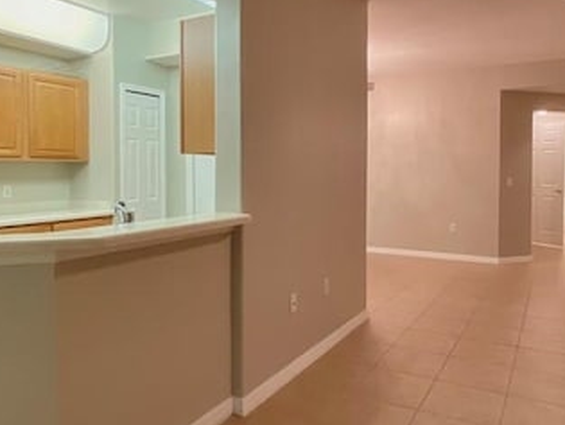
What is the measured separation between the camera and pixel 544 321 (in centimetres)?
383

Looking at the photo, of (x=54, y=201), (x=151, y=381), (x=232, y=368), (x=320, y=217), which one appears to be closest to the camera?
(x=151, y=381)

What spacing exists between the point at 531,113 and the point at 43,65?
5739 millimetres

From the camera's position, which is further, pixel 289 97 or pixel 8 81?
pixel 8 81

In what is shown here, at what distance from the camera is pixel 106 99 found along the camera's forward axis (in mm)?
4284

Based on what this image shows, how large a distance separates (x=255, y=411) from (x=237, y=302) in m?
0.58

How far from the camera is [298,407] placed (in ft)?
8.34

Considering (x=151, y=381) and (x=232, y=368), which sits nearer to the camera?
(x=151, y=381)

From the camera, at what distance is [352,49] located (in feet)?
11.3

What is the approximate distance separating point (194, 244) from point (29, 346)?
0.78 m

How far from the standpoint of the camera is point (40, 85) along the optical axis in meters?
4.03

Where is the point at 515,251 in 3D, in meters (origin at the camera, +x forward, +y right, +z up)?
(6.16, 3.11, -0.50)

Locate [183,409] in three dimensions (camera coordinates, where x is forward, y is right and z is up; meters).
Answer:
(2.20, -0.44, -0.88)

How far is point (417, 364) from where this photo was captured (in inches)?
119

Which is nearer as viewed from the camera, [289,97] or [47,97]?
[289,97]

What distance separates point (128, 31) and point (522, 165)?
16.6ft

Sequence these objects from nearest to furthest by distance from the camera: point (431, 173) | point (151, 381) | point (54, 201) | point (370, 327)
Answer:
point (151, 381) → point (370, 327) → point (54, 201) → point (431, 173)

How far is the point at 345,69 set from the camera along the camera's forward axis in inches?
132

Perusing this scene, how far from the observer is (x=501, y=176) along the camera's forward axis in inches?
233

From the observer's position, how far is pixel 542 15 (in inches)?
152

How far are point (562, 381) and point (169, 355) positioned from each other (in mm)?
2259

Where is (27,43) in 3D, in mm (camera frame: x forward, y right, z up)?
(3905, -2090, 1405)

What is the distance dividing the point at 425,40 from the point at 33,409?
456 cm
